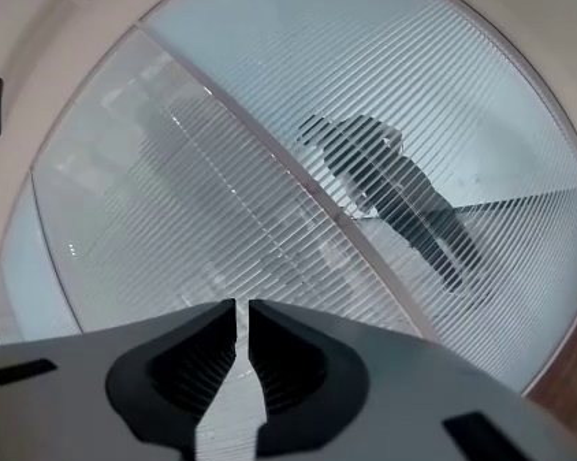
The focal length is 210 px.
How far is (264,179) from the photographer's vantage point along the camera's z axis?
0.438m

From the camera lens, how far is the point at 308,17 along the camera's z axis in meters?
0.400

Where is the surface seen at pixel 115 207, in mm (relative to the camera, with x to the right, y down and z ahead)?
(-509, -54, 475)

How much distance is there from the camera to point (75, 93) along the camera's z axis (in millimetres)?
459

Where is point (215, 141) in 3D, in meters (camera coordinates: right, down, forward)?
(-0.170, -0.213, 0.441)

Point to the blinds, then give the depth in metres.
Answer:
(346,188), 0.422 metres

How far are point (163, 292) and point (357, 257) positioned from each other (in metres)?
0.477

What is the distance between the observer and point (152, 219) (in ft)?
1.538

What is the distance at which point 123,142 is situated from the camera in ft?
1.522

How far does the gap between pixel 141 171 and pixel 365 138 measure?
1.904 feet

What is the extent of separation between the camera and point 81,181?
480 mm

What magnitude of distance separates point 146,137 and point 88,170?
0.290 metres

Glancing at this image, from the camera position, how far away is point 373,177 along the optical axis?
16.41 inches

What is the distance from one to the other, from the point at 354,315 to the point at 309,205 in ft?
0.816

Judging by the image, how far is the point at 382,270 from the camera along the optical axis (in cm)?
42.8
